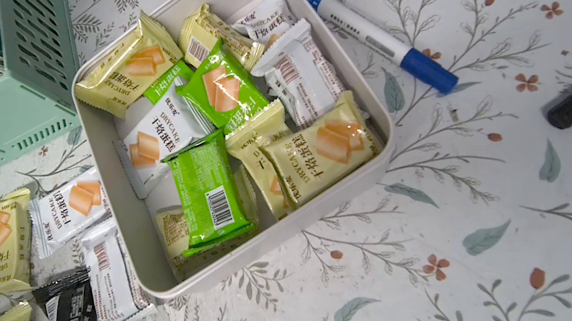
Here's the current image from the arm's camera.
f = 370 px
Viewed upside down, would the small white packet at (73, 208) look lower in the photo than the green cookie packet at (222, 90)?
no
Suppose the planner flips the frame vertically. Which side, left or right, holds the small white packet at (73, 208)?
left
Drawing a vertical divider line midway between the green cookie packet at (222, 90) and the small white packet at (73, 208), which side of it is the green cookie packet at (222, 90) on, left or right?
right
